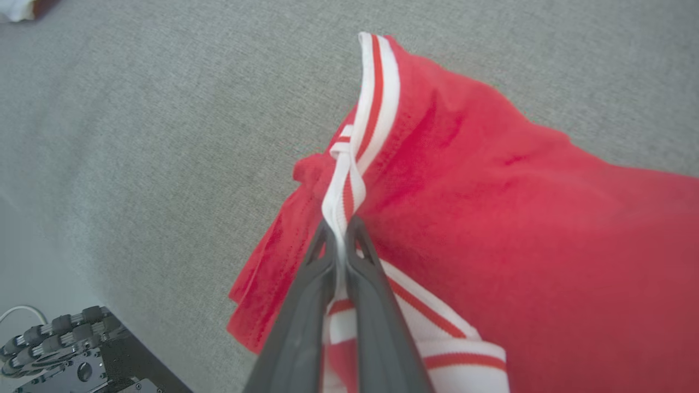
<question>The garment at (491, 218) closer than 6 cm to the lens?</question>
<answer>No</answer>
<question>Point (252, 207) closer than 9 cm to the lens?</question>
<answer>No</answer>
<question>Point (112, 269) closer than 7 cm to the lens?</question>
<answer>No</answer>
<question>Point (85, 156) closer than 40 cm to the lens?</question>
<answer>Yes</answer>
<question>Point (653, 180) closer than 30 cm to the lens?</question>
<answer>Yes</answer>
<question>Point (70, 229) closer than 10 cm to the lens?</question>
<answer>No</answer>
